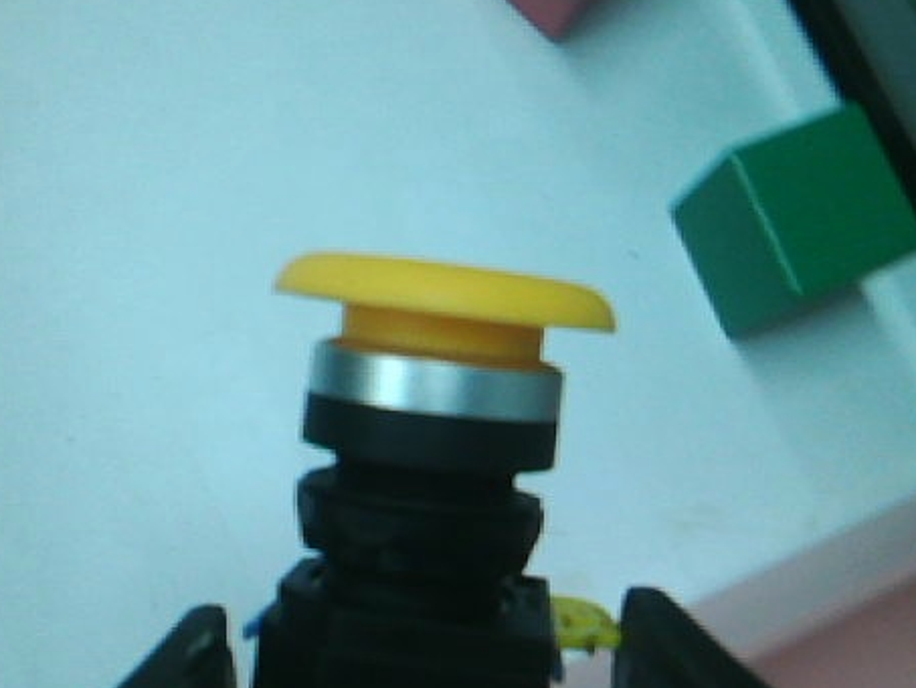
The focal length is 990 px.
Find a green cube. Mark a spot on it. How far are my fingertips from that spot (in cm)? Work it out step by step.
Where the fingertips would meet: at (443, 675), depth ≈ 11.7 cm
Green cube: at (803, 211), depth ≈ 29.8 cm
Ahead = object depth − fingertip depth = 29.8 − 11.7 = 18.1 cm
Right of the fingertips ≈ 11.2 cm
Down from the fingertips ≈ -8.9 cm
Distance = √(ahead² + right² + down²) = √(18.1² + 11.2² + (-8.9)²) = 23.1 cm
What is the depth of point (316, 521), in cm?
10.1
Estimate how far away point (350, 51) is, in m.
0.342
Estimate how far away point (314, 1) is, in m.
0.343
